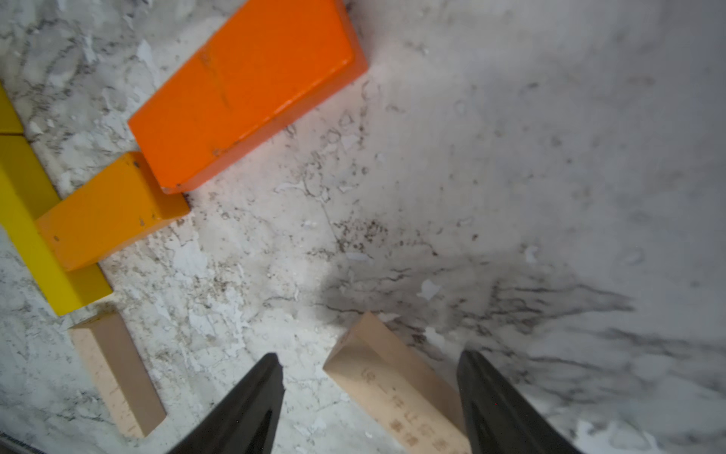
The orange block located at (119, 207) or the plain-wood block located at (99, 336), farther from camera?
The plain-wood block.
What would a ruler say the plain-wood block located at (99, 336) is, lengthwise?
7.7 cm.
